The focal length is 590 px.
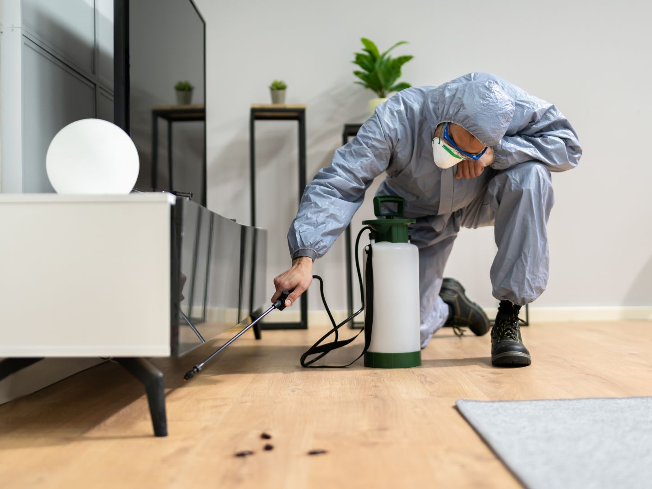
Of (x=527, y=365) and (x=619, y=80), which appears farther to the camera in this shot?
(x=619, y=80)

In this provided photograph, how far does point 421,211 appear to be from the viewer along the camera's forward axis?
1875mm

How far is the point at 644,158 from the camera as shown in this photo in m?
2.93

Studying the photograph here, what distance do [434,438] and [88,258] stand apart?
0.61 meters

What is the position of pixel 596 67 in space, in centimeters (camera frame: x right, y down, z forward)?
(134, -88, 293)

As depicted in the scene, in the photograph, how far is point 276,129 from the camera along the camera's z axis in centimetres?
290

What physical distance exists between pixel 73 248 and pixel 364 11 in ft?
7.67

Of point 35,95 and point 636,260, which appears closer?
point 35,95

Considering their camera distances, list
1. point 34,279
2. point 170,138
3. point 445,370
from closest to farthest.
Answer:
point 34,279 → point 445,370 → point 170,138

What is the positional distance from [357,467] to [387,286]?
0.75 metres

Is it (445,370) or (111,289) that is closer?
(111,289)

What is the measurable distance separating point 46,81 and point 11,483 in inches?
35.9

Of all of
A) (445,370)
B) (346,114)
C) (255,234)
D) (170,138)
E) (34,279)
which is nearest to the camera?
(34,279)

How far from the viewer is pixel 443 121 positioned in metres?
1.50

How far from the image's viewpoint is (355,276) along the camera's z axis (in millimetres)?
2918

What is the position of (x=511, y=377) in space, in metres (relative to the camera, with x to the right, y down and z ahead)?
(0.43, 0.31, 1.37)

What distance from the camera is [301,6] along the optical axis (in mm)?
2888

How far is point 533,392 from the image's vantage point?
3.92 ft

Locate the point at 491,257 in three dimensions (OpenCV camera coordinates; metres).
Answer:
(0.81, 0.07, 2.90)

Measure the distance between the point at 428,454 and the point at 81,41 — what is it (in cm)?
136

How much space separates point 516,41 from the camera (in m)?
2.91

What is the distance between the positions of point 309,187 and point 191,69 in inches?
33.7

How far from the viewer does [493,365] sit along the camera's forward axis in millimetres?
1539
